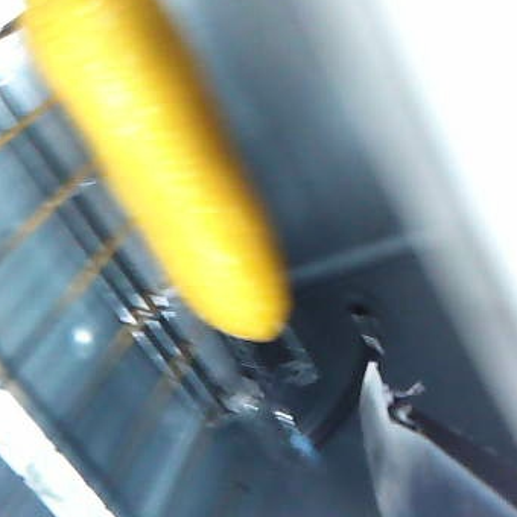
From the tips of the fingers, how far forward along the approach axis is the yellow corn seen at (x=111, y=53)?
0.087 m

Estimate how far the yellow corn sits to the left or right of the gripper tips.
0.016 m left

